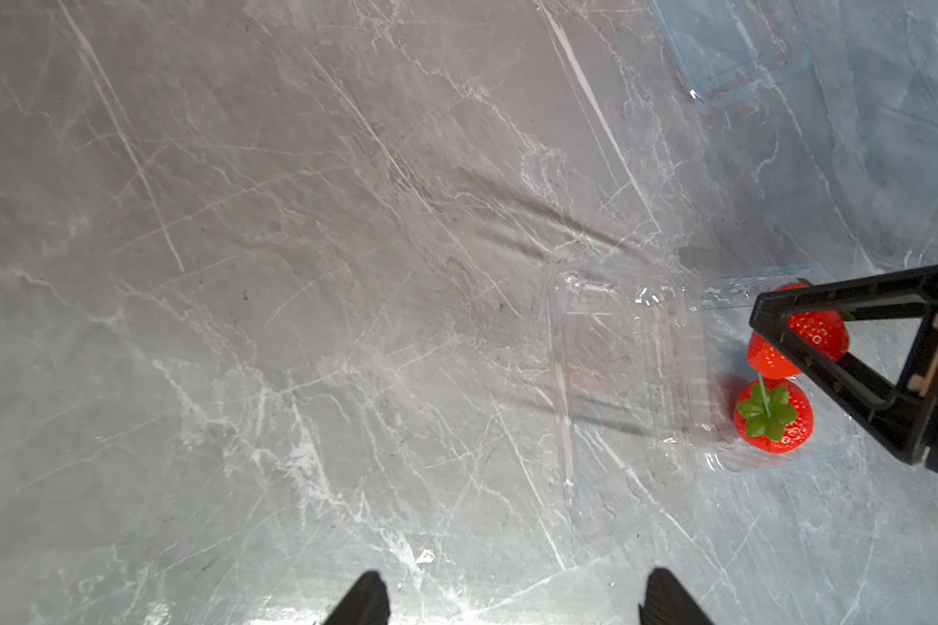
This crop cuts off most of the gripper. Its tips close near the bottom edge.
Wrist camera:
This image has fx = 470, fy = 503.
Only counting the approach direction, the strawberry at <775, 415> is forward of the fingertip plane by 14 centimetres.
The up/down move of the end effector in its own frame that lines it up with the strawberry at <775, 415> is 6 centimetres down.
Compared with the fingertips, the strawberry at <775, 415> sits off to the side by 14 centimetres right.
